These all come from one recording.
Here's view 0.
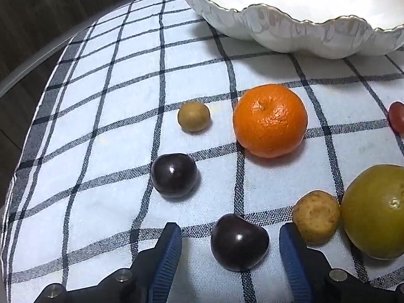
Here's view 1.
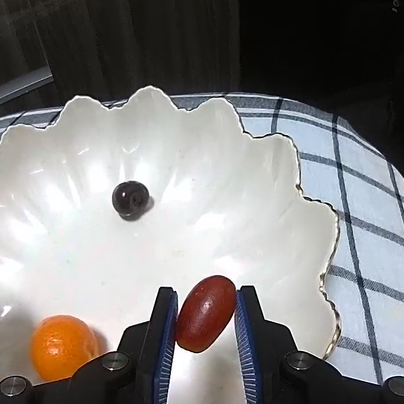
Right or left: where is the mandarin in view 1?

left

